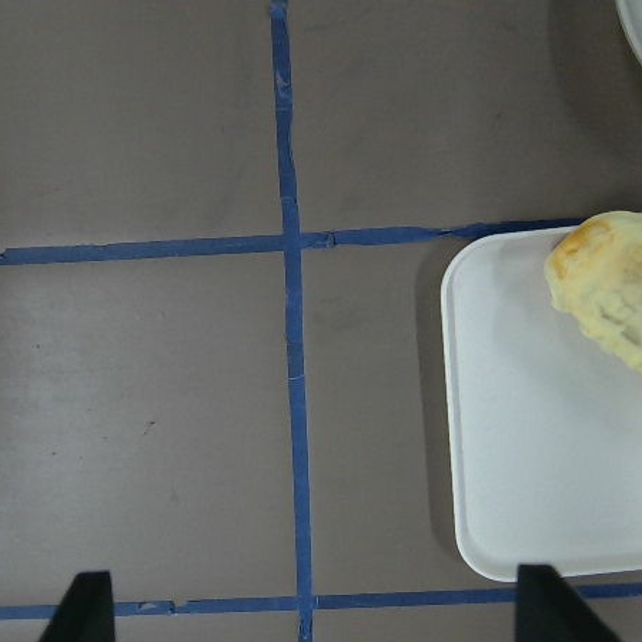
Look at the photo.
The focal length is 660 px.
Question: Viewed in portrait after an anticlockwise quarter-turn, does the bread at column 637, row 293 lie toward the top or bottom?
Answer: top

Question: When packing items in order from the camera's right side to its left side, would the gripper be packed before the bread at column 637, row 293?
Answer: no

